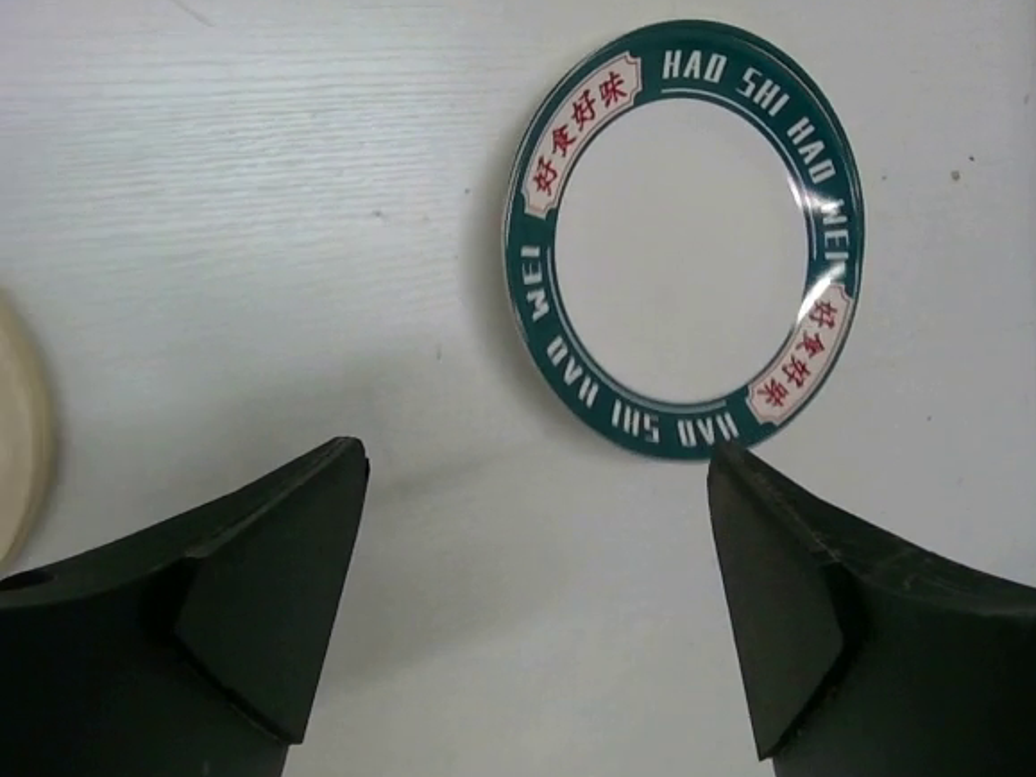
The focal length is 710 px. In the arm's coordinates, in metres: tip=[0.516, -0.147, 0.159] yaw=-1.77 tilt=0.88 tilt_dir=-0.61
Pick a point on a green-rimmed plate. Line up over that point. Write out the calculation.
Green-rimmed plate: pixel (689, 246)
Going straight down, the gripper lands at: (390, 388)
Offset right in the image ≈ 0.138 m
Offset up in the image ≈ 0.060 m
Image right, in the arm's axes = (cos(yaw), sin(yaw)) = (cos(-1.77), sin(-1.77)) = (-0.198, -0.980)
Image up, in the arm's axes = (-sin(yaw), cos(yaw)) = (0.980, -0.198)
Move = offset right × image right + offset up × image up = 0.138 × (-0.198, -0.980) + 0.060 × (0.980, -0.198) = (0.031, -0.147) m
Goal = tip + move = (0.516, -0.147) + (0.031, -0.147) = (0.547, -0.294) m
Distance to move = √(0.031² + (-0.147)²) = 0.150 m
Lined up before moving (within 0.02 m)? 0.150 ≥ 0.02, so no
